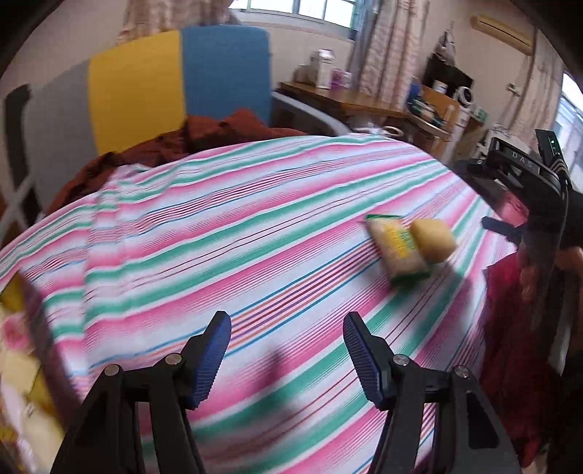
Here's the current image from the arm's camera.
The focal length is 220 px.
> How far does point (413, 123) lie from the point of view of this shot? Reply in plain English.
Along the camera's viewing axis, point (413, 123) is 1269 mm out.
> Report the point-to-point distance between point (413, 123) and point (139, 256). Reply in plain English.
The direct distance between point (413, 123) and point (139, 256) works out to 1823 mm.
> At what distance from the camera does point (137, 186) appear? Reply in plain English.
The distance from the camera to point (137, 186) is 291 mm.
> Which of point (329, 408) or point (371, 344) is the shorter distance from the camera? Reply in plain English.
Looking at point (329, 408) and point (371, 344), what sits nearer the lens is point (371, 344).
